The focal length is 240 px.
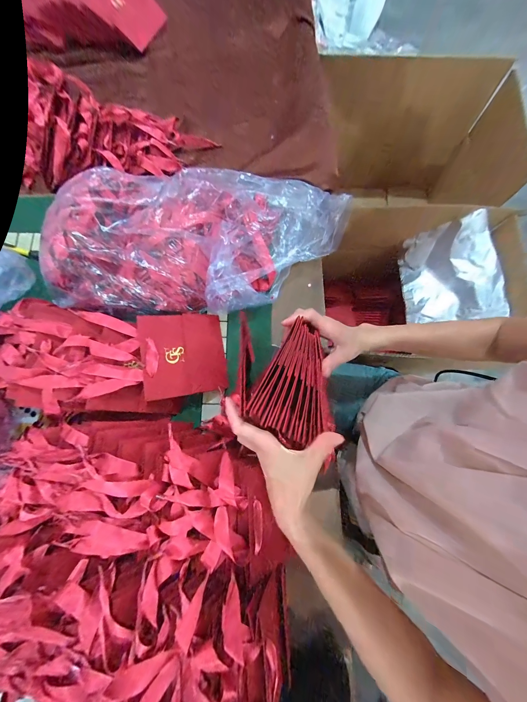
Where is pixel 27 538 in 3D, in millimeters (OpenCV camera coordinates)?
(-297, 236, 307)

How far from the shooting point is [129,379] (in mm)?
379

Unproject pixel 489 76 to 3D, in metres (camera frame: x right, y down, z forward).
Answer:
(0.725, -0.883, 0.783)

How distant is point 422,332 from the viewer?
0.385 meters

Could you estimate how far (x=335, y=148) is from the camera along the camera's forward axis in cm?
112.3

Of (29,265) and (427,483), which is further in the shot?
(29,265)

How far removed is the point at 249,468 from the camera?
350mm

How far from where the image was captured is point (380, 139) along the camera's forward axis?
3.447ft

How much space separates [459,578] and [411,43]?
223.6 centimetres

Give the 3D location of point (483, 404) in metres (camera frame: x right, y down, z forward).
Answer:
(0.224, 0.055, 0.248)

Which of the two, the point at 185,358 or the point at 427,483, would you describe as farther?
the point at 185,358

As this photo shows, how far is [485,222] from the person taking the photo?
610 mm

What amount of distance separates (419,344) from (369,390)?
17.3 cm

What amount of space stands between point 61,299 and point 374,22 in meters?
1.836

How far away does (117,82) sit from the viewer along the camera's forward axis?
61.7cm

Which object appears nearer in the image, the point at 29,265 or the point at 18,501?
the point at 18,501

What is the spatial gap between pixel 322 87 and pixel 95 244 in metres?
0.988

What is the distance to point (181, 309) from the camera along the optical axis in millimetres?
435

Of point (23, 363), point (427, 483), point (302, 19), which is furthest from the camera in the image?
point (302, 19)

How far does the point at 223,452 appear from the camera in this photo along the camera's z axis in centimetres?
35.2

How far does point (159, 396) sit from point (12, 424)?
27.9 centimetres

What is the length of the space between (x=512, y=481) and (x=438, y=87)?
4.007 ft

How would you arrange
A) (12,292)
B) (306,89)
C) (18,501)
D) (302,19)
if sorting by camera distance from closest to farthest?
(18,501), (12,292), (302,19), (306,89)
